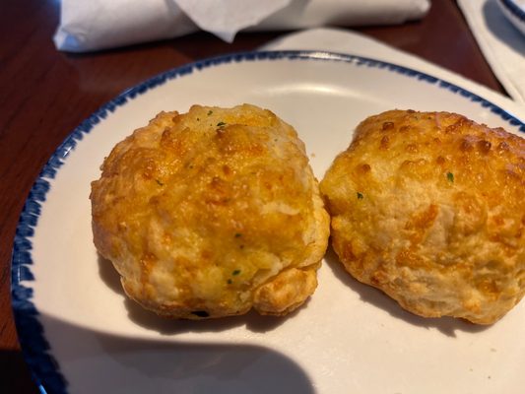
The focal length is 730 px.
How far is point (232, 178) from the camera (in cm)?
21.9
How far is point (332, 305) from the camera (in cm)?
24.0
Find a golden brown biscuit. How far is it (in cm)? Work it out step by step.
Pixel: (211, 215)
Edges: (93, 189), (327, 238)
Apparent size = √((327 - 93)² + (238 - 189)²) = 239 px
Physical size ≈ 7.2 cm
Depth = focal length × physical size / apparent size = 730 × 7.2 / 239 = 22.0 cm
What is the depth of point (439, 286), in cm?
22.3
